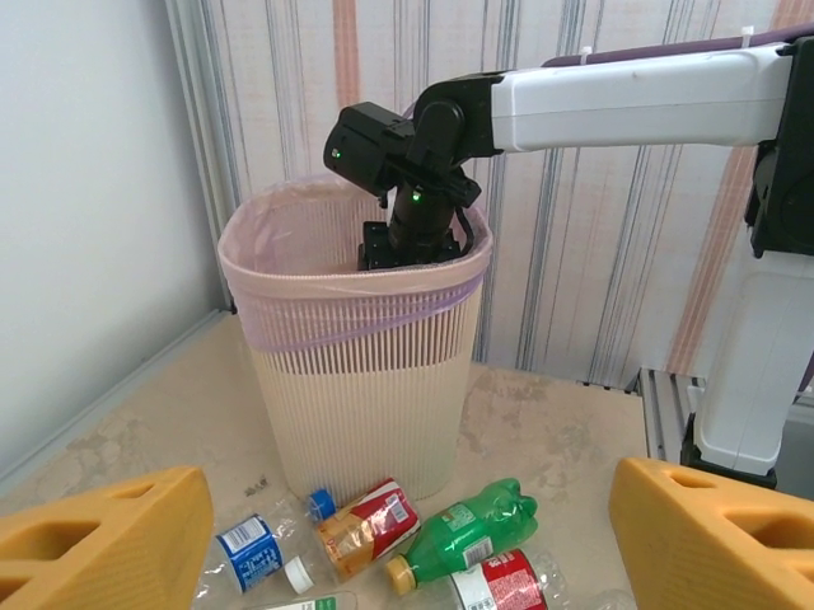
**To bring the green bottle at pixel [487, 524] within the gripper's grasp, should the gripper travel toward the camera image's right side?**
yes

**Suppose a hand presses on the camera-view left side of the green bottle at pixel [487, 524] and shoves it sideways; will the green bottle at pixel [487, 524] go toward the gripper or away from the gripper?**
away from the gripper

